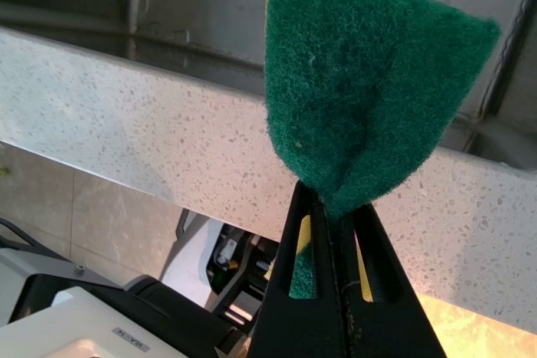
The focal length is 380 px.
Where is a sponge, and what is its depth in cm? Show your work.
Location: (363, 88)
Edges: (265, 103), (461, 103)
Span in the image = 461 - 265 = 196 px
True span ≈ 5.1 cm
Depth = focal length · true span / span in the image = 380 · 5.1 / 196 = 9.9 cm
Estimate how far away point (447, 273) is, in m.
0.269
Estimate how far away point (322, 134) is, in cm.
10.1
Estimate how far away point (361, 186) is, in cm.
10.1
